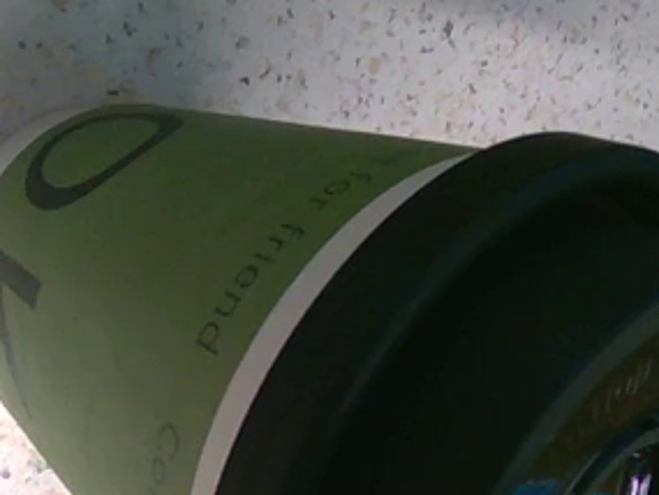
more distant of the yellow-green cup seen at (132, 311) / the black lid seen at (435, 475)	yellow-green cup
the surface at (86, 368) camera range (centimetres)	11
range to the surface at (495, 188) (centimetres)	9
